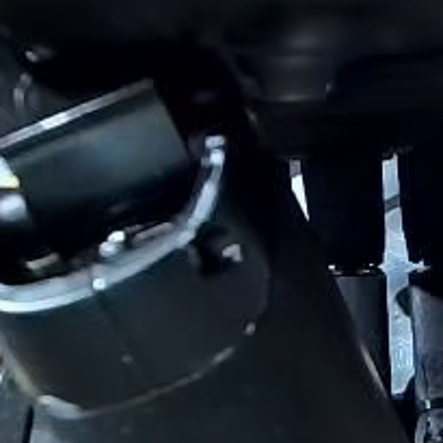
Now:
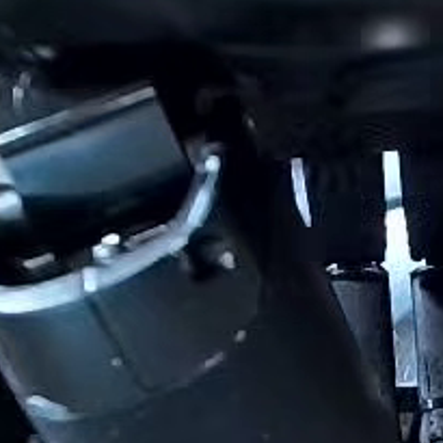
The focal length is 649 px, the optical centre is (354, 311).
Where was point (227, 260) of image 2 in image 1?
moved
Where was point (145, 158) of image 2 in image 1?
on the gripper
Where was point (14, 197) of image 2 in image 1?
on the gripper
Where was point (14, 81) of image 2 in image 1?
on the gripper
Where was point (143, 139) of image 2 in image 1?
on the gripper
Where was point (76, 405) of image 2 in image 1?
on the gripper
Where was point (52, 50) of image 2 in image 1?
on the gripper
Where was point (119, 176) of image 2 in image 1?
on the gripper
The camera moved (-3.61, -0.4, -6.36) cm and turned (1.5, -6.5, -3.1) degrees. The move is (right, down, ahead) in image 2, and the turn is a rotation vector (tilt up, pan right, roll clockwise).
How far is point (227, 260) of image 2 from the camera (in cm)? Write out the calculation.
Same point in image 1: it moved, so can't triangulate
Depth by eye ≈ 6.4 cm
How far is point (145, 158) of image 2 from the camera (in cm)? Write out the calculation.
Same point in image 1: it moves with the camera, so can't triangulate
Depth by eye ≈ 6.2 cm
